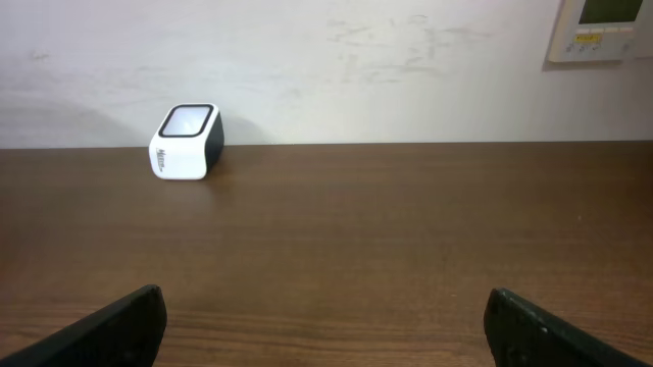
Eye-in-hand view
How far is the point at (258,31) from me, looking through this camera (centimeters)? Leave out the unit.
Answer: 54.4
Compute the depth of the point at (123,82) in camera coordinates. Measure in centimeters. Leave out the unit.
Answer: 59.7
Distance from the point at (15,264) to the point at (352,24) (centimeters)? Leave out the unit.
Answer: 54.7
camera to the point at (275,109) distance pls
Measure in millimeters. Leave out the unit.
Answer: 610
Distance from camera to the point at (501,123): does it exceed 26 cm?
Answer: yes
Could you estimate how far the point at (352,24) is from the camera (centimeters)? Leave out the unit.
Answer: 53.3
